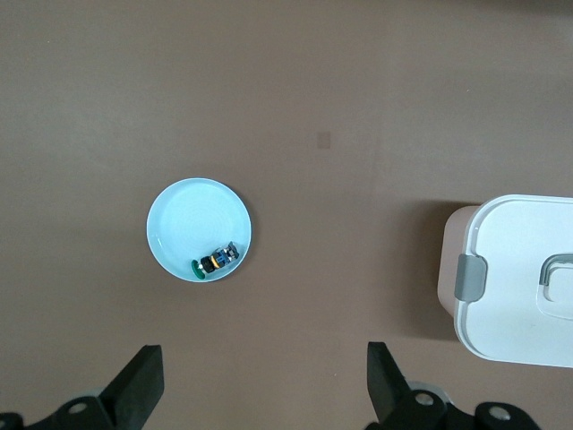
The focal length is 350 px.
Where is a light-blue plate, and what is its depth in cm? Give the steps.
Location: (198, 215)
Edges: (147, 230), (251, 230)
Size in pixels = 251 - 147 = 104 px
Physical size ≈ 18.4 cm
Distance from the camera = focal length * physical size / size in pixels = 350 * 18.4 / 104 = 61.9 cm
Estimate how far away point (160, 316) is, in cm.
64.2
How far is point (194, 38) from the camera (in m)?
0.59
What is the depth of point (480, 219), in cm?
46.9
